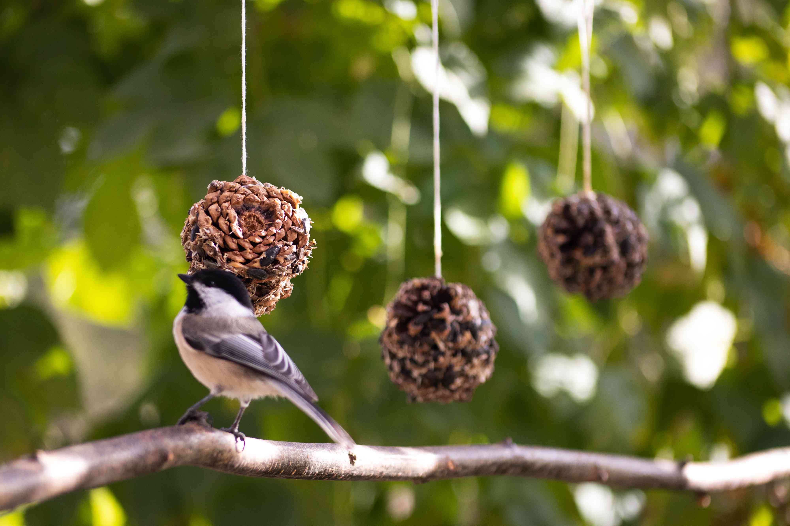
From the image, the width of the hanging pinecone at column 250, row 236 is estimated at 6.8 cm.
The real-world length of the black-capped chickadee comes to approximately 12.5 cm.
The black-capped chickadee measures 6.5 cm across.
The hanging pinecone at column 250, row 236 sits 64.3 cm from the camera.
